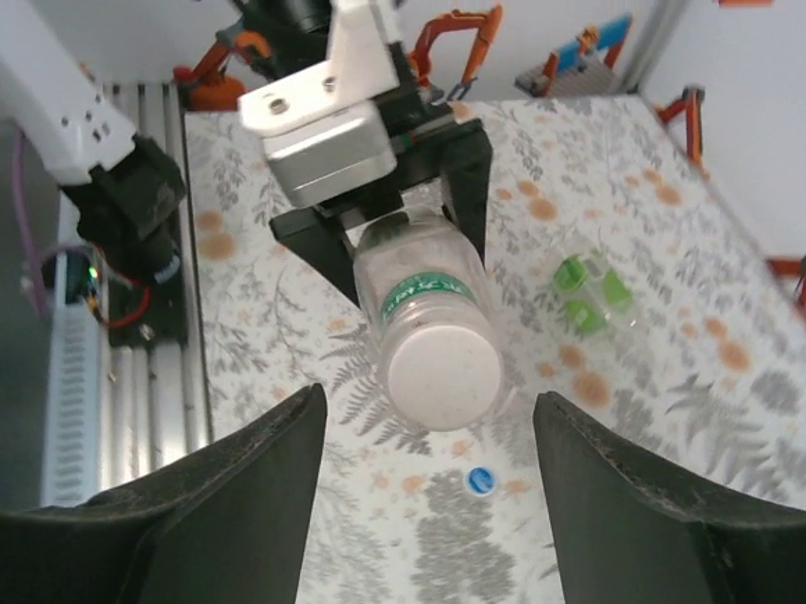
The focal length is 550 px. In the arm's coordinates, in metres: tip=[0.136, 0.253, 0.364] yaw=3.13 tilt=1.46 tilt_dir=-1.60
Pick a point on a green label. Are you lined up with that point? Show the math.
Green label: at (424, 283)
Spot straight below the gripper: (360, 596)
Error right in the picture ≈ 0.002 m
Error up in the picture ≈ 0.063 m
Picture right, in the arm's axes = (cos(yaw), sin(yaw)) = (cos(3.13), sin(3.13)) = (-1.000, 0.012)
Picture up, in the arm's axes = (-sin(yaw), cos(yaw)) = (-0.012, -1.000)
Move = error right * picture right + error up * picture up = 0.002 * (-1.000, 0.012) + 0.063 * (-0.012, -1.000) = (-0.003, -0.063) m
Target = tip + move = (0.136, 0.253) + (-0.003, -0.063) = (0.133, 0.190) m
Length of the move = sqrt((-0.003)^2 + (-0.063)^2) = 0.063 m
Lined up (within 0.02 m)? 0.063 >= 0.02, so no
